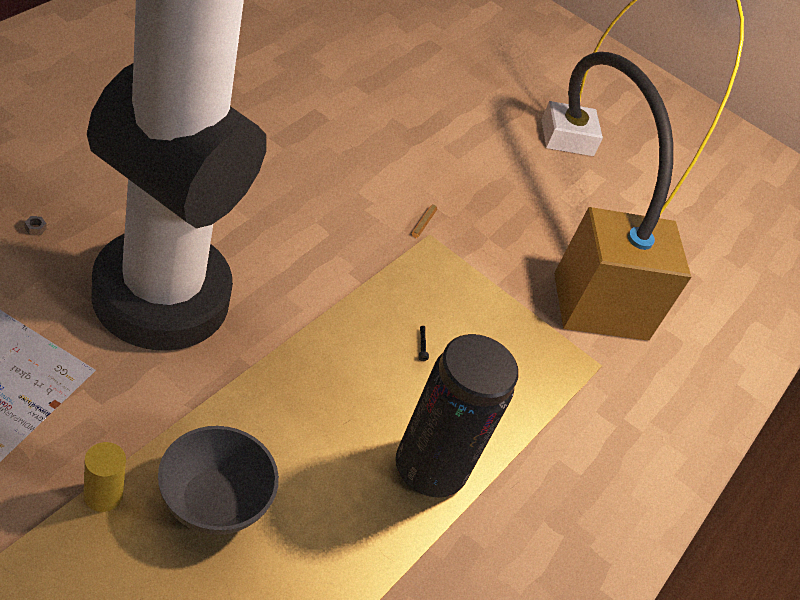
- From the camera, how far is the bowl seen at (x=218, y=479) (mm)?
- 825 millimetres.
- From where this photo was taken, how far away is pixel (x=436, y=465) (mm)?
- 826 millimetres.
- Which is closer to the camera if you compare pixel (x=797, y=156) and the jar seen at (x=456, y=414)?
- The jar seen at (x=456, y=414).
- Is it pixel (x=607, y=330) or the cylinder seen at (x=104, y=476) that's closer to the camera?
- The cylinder seen at (x=104, y=476).
